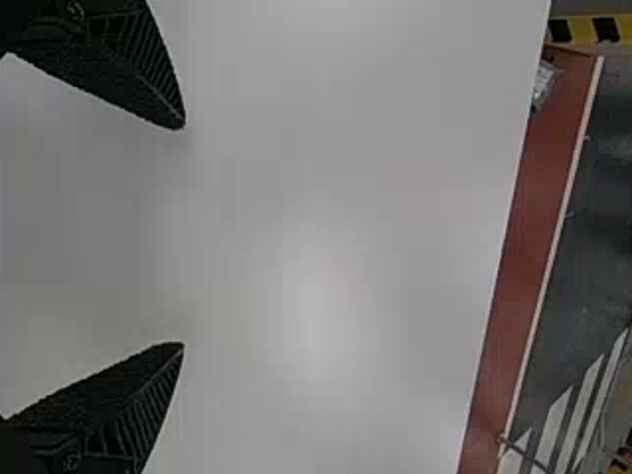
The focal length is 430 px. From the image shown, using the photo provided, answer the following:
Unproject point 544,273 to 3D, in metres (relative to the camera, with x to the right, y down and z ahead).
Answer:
(1.563, 0.251, 2.794)

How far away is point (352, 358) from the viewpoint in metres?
0.384

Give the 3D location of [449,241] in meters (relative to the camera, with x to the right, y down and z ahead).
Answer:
(0.135, 0.005, 0.423)

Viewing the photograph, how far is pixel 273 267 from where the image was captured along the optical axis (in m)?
0.296

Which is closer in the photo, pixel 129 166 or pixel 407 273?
pixel 129 166

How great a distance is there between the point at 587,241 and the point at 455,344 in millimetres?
3419

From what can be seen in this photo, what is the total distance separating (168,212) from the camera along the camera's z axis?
9.43 inches

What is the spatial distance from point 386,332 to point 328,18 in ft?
0.895

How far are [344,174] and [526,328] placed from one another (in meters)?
3.050

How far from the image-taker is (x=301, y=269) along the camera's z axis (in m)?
0.312

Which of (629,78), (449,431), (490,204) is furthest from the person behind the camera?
(629,78)

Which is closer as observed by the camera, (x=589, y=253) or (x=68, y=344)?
(x=68, y=344)

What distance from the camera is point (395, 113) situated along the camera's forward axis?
32.1 cm

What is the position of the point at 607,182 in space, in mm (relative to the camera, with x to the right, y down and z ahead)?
(2280, -426, 3135)

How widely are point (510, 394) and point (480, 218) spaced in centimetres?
317.9

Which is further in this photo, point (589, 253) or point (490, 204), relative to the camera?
point (589, 253)

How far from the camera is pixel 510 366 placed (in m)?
2.925

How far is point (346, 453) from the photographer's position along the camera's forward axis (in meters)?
0.427

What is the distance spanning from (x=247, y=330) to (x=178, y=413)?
67 mm

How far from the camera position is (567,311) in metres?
3.425

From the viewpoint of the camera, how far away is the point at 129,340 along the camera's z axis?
249mm

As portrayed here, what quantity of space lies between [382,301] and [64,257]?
0.251 metres

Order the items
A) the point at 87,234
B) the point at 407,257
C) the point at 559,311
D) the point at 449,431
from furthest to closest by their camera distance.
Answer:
the point at 559,311 → the point at 449,431 → the point at 407,257 → the point at 87,234
